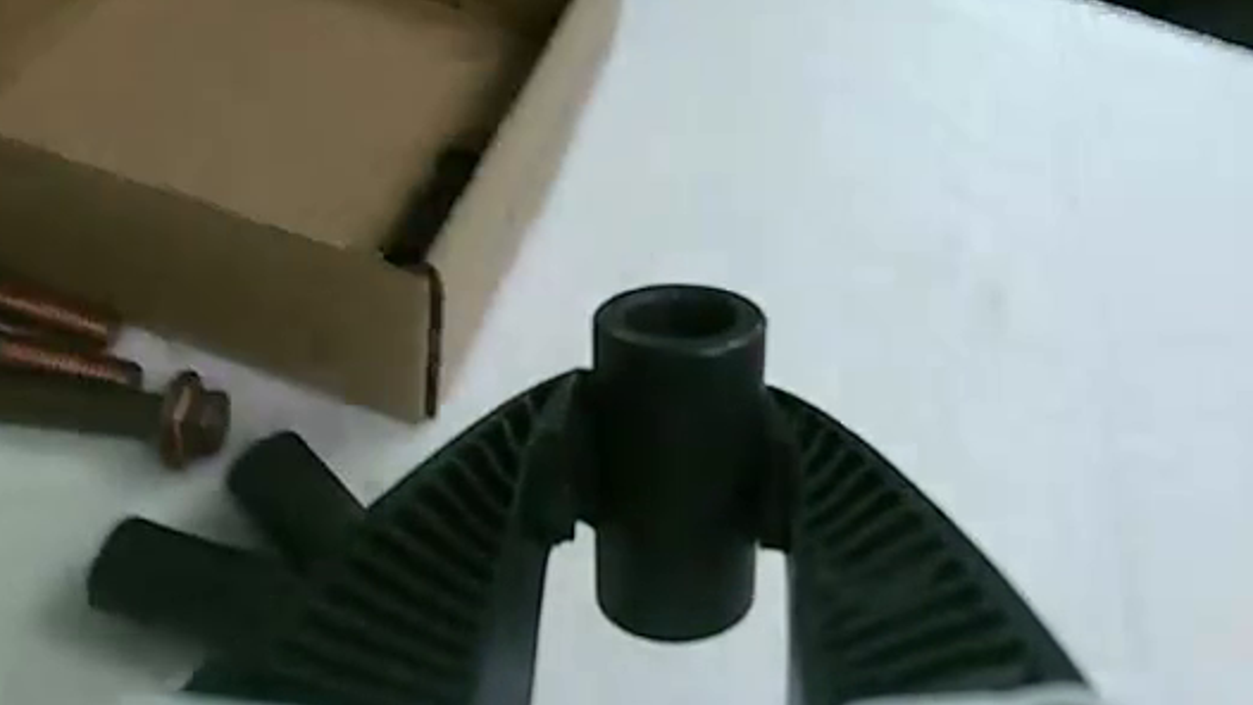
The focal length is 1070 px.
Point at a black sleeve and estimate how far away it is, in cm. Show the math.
Location: (677, 444)
Edge pixels: (678, 642), (687, 287)
Apparent size = √((687 - 678)² + (642 - 287)²) = 355 px
True size ≈ 4.1 cm
Depth = focal length × true size / apparent size = 1070 × 4.1 / 355 = 12.4 cm
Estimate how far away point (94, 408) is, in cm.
22.7
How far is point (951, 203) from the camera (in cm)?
34.8
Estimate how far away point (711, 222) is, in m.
0.319
